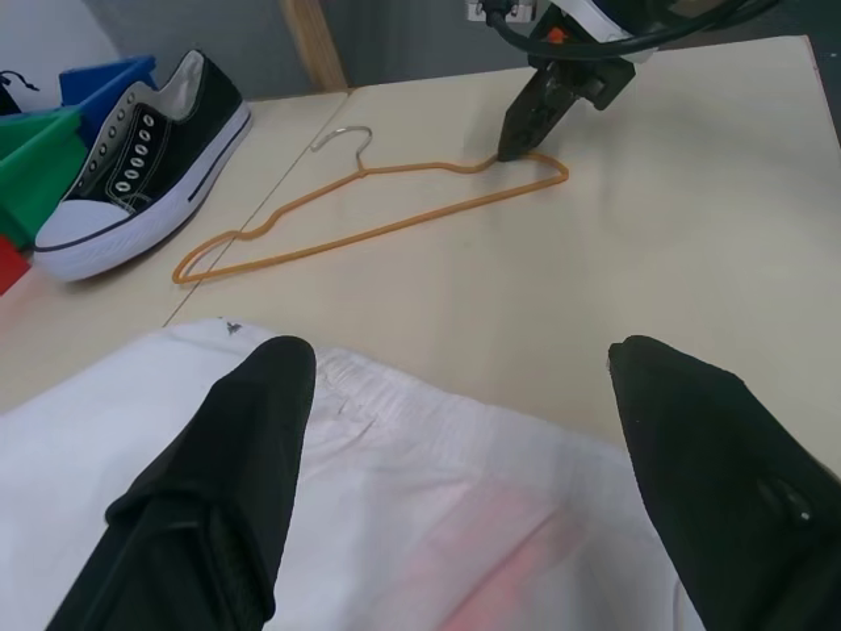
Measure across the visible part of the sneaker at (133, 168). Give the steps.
True size ~ 9.7 cm
Edges: (95, 143), (196, 209)
Size in pixels = sqrt((196 - 95)**2 + (209 - 143)**2) = 121 px
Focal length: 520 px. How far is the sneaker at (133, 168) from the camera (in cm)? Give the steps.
Distance from the camera = focal length * true size / size in pixels = 520 * 9.7 / 121 = 41.7 cm
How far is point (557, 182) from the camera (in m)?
0.329
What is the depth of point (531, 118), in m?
0.320
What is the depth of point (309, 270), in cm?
33.5
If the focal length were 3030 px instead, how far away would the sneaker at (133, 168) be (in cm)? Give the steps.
Distance from the camera = focal length * true size / size in pixels = 3030 * 9.7 / 121 = 242.9 cm
